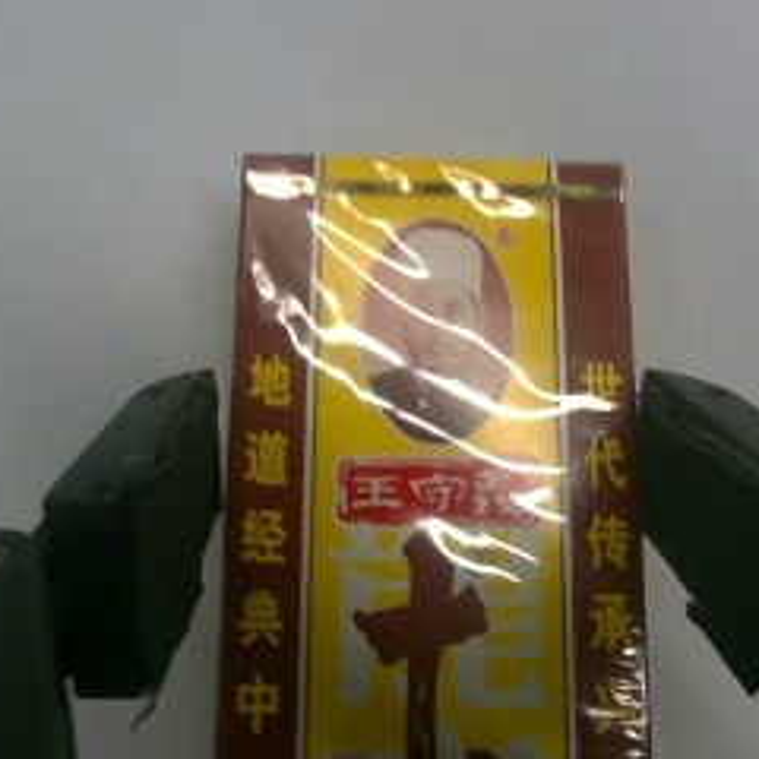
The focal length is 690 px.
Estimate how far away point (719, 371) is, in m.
0.127
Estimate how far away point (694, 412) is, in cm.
8.2
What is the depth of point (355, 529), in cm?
8.5
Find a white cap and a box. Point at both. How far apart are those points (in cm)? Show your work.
White cap: at (441, 251), depth ~ 9.0 cm
Box: at (431, 618), depth ~ 8.4 cm
Gap in the image plane ~ 4.6 cm
Depth gap = 9.0 - 8.4 = 0.6 cm
Straight-line distance = sqrt(gap in the image plane**2 + depth gap**2) = sqrt(4.6**2 + 0.6**2) = 4.6 cm
